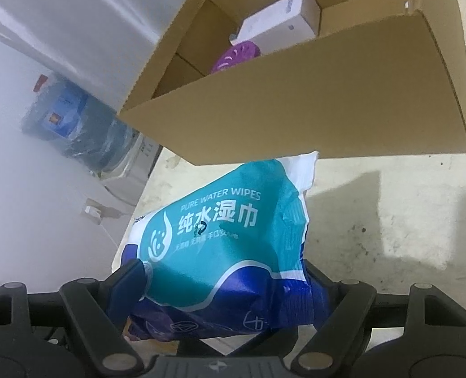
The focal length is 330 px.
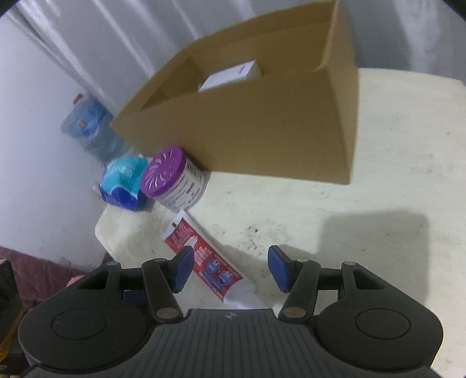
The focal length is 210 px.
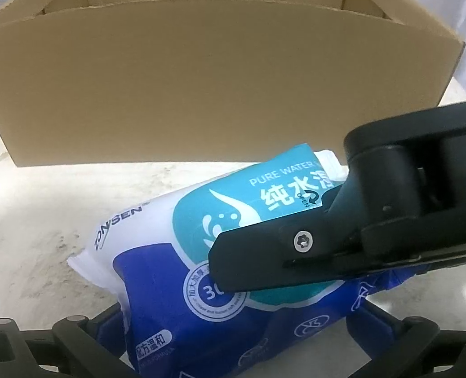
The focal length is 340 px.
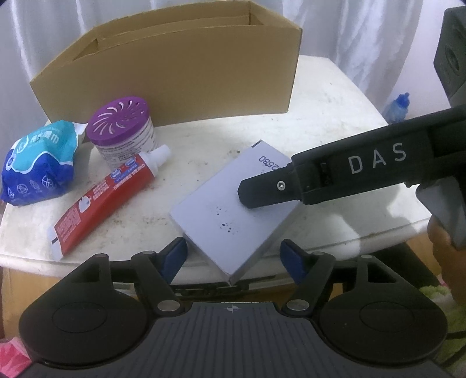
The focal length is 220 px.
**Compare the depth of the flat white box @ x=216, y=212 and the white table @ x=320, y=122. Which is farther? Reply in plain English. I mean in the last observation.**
The white table, it's more distant.

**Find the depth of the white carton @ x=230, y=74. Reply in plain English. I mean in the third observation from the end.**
I'd estimate 31.4 cm.

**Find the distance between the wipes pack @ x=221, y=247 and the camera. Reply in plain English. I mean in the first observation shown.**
It's about 11.4 cm away.

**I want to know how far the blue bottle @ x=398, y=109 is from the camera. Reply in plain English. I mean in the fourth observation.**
Maybe 78.7 cm.

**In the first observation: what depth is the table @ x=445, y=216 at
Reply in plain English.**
Looks like 16.5 cm.

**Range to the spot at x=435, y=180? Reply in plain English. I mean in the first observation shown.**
Close to 17.9 cm.

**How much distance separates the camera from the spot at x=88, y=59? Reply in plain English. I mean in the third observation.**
About 16.7 cm.

